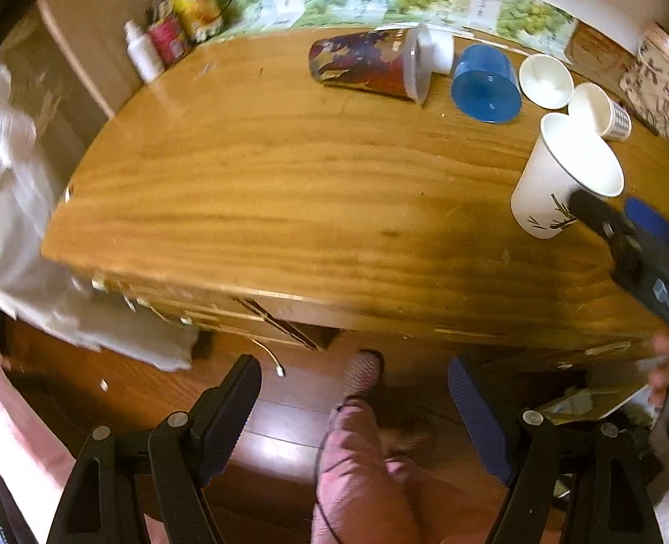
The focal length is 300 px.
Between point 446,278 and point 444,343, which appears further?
point 444,343

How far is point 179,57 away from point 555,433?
2.118 feet

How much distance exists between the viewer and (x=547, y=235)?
18.8 cm

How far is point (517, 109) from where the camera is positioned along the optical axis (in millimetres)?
214

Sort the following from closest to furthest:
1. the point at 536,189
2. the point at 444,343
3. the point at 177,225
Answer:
the point at 536,189 < the point at 177,225 < the point at 444,343

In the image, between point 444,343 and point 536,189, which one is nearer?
point 536,189

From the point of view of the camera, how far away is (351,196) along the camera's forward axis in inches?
8.79

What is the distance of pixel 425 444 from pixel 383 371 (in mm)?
267

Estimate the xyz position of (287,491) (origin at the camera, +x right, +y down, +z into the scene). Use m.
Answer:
(-0.165, 0.702, 0.749)

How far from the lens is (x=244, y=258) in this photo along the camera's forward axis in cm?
21.3

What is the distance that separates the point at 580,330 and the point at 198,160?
1.231ft

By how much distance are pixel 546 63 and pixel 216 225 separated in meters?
0.400

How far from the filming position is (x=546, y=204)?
15.7 cm

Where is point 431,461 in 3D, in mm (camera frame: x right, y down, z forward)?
(293, 587, 742)

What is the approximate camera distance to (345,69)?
23.4 cm

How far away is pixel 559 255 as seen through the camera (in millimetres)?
189

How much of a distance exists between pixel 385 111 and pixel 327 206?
0.418 ft

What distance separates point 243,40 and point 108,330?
0.656m

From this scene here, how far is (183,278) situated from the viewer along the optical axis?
213 mm

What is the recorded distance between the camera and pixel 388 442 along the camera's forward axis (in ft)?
2.549

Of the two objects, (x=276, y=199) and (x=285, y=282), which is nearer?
(x=285, y=282)

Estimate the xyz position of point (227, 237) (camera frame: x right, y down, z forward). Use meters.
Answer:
(-0.084, -0.027, 0.221)

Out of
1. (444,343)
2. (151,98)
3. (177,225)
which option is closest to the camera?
(177,225)
